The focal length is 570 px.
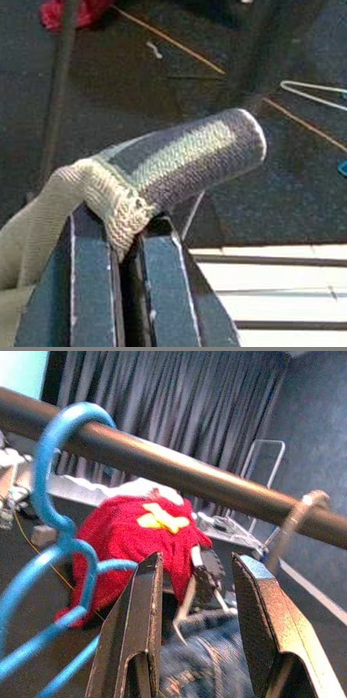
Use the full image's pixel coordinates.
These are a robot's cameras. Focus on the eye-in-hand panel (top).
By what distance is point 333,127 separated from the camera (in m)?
1.330

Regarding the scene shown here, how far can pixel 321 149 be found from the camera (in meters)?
1.273

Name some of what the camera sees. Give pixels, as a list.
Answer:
- beige sock (2, 260)

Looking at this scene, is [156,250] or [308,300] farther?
[308,300]

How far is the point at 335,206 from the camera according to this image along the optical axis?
1.178 meters

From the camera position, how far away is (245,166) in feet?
0.339

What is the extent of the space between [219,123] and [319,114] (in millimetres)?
1295

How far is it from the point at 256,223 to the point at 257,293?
139 mm

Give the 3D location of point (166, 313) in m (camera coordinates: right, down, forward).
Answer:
(-0.001, 0.019, 0.077)

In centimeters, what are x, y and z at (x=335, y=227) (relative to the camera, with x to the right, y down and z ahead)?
(30.2, 10.1, 114.1)

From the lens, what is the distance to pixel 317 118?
1336 millimetres

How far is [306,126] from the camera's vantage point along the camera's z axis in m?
1.308

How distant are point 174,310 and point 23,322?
2.1cm

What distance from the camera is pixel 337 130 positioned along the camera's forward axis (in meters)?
1.327

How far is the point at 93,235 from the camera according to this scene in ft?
0.284

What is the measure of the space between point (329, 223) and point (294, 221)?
0.074m
